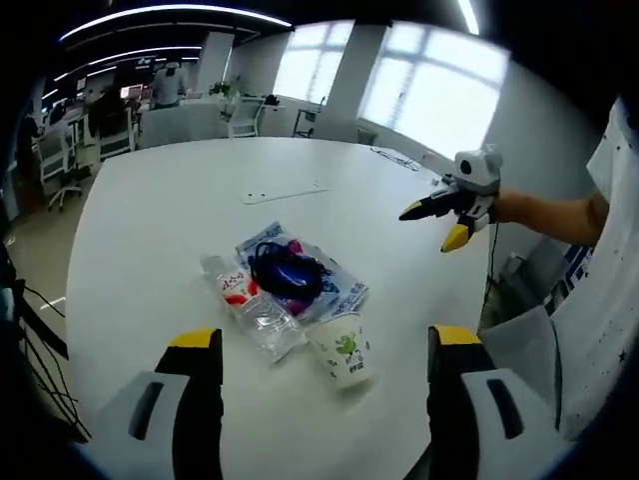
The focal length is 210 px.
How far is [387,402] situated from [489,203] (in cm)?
32.7

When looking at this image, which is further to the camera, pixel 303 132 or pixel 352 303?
pixel 303 132

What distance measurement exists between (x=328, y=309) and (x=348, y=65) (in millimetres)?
3463

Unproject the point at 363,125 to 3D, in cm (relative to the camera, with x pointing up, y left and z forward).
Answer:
(158.1, -54.0, 264.3)

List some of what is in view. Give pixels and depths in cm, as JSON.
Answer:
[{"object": "cup", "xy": [342, 350], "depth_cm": 20.4}]

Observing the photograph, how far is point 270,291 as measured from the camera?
0.24 m

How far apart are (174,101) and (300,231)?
2.59m

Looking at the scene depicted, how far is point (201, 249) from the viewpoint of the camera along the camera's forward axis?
321 mm

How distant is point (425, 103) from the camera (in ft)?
6.57

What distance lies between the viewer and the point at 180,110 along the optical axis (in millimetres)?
706

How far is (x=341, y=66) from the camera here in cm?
247.7

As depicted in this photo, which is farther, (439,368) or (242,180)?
(242,180)

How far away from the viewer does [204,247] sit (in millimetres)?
327

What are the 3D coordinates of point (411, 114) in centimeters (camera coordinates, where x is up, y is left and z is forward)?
(155.9, -109.3, 218.0)

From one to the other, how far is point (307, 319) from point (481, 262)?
2.187 feet

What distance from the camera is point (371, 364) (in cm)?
20.0

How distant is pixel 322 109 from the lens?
2980 mm

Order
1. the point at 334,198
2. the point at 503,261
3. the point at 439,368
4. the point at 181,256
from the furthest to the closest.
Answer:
the point at 503,261 > the point at 334,198 > the point at 181,256 > the point at 439,368
